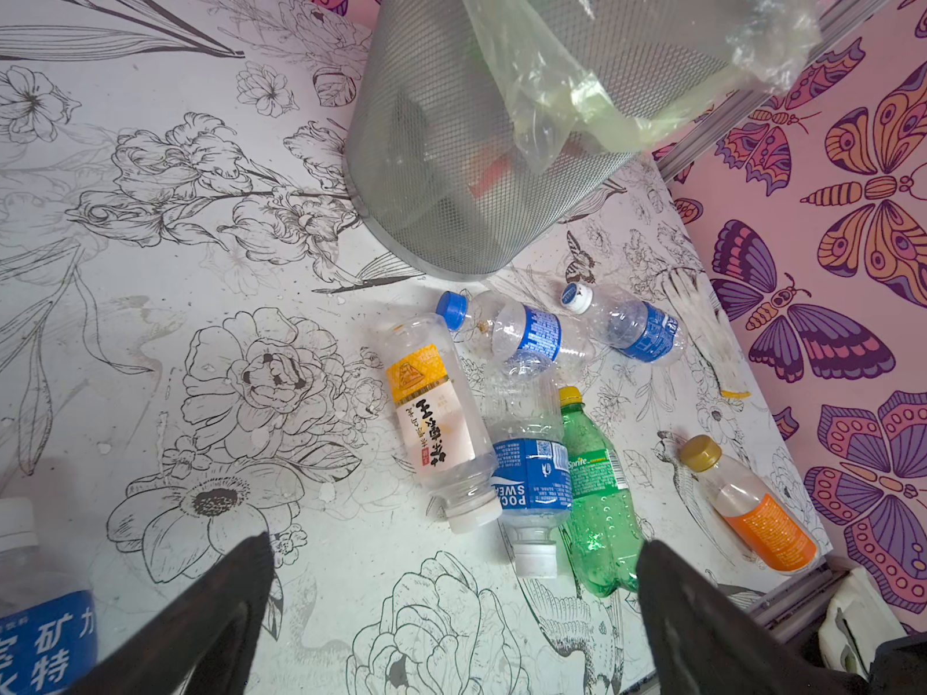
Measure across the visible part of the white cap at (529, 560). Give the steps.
Physical span ≈ 3.0 cm
Edge pixels: (514, 560), (556, 560)
Span in pixels = 556 − 514 = 42 px
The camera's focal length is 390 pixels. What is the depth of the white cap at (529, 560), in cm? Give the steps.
Depth = focal length × physical span / span in pixels = 390 × 3.0 / 42 = 27.9 cm
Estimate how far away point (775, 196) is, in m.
0.695
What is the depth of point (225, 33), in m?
0.383
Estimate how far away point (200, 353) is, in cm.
26.5
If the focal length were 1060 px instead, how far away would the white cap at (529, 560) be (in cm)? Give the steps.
Depth = focal length × physical span / span in pixels = 1060 × 3.0 / 42 = 75.7 cm
